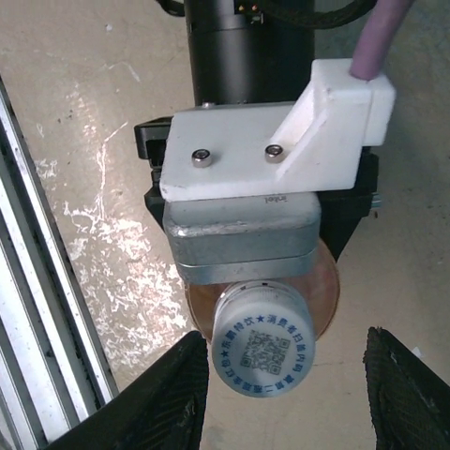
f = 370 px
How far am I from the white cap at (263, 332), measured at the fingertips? About 0.8 cm from the white cap at (263, 332).
